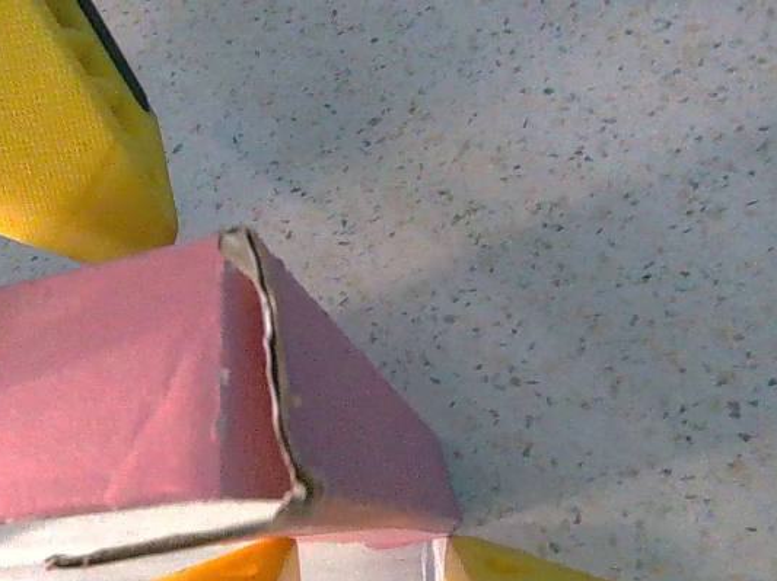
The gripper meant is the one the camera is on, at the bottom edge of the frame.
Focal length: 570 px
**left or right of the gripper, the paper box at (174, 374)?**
The paper box at (174, 374)? left.

